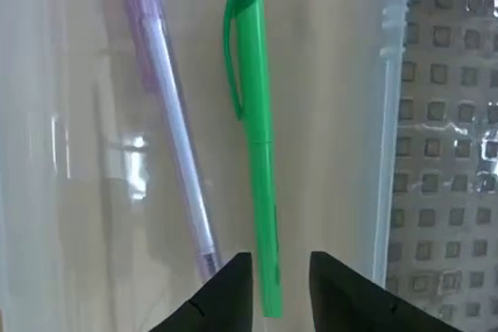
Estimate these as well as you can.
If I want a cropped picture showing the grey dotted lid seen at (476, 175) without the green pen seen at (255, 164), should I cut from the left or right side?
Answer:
left
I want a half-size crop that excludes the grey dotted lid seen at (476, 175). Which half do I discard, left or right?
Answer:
right
